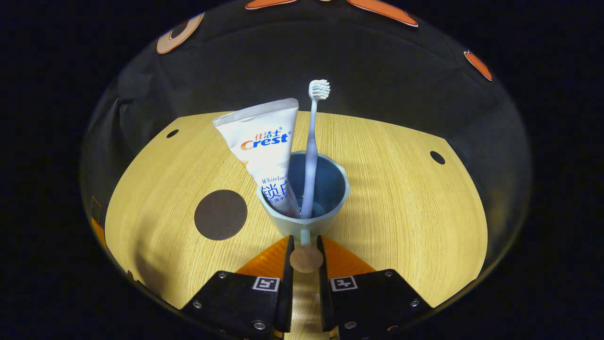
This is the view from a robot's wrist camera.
Operator: Which is farther out, the spot at pixel x=384, y=145 or the spot at pixel x=197, y=264?
(a) the spot at pixel x=384, y=145
(b) the spot at pixel x=197, y=264
Robot: a
Operator: Would you say the spot at pixel x=366, y=267 lies more than 13 cm from where the camera is?
(a) Yes
(b) No
Robot: b
Operator: Depth-wise, the spot at pixel x=376, y=238 or the spot at pixel x=349, y=170: which comes first?
(a) the spot at pixel x=376, y=238
(b) the spot at pixel x=349, y=170
Robot: a
